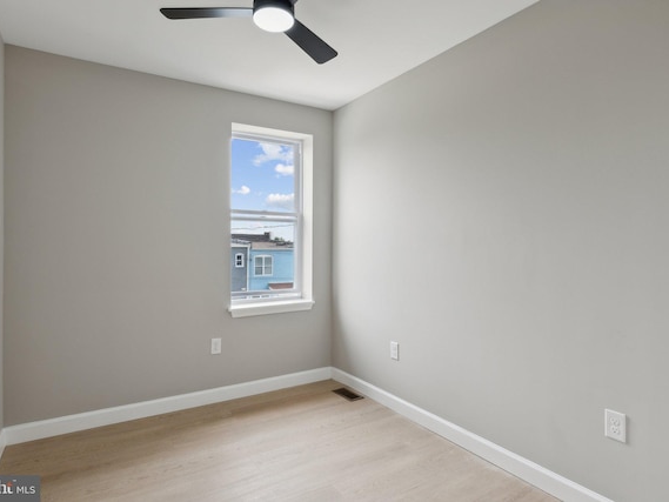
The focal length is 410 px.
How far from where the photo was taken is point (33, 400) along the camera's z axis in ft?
8.50

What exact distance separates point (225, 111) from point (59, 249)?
1551 millimetres

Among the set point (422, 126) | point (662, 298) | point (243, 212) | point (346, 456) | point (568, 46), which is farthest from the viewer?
point (243, 212)

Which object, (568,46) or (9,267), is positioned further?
(9,267)

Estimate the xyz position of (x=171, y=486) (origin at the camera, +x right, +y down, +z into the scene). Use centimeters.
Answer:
(-84, 121, 208)

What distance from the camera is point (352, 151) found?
3512 mm

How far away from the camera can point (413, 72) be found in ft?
9.38

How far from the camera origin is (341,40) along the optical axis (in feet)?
8.00

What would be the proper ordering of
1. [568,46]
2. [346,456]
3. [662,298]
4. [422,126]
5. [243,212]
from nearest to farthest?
1. [662,298]
2. [568,46]
3. [346,456]
4. [422,126]
5. [243,212]

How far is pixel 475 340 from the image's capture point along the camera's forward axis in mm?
2423

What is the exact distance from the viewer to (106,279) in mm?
2803

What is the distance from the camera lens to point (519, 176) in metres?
2.19

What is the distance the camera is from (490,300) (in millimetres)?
2335

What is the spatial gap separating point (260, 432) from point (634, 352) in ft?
7.05

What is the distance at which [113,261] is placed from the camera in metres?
2.82

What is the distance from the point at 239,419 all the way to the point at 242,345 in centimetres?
62

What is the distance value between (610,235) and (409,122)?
155 centimetres

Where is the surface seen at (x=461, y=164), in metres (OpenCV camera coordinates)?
(0.79, -0.54, 2.52)

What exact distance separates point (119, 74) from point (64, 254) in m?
1.29

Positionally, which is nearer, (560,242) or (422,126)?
(560,242)

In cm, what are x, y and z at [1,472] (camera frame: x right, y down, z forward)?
(-180, 119, 219)

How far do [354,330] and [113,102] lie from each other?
2511mm

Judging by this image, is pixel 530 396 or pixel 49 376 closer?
pixel 530 396
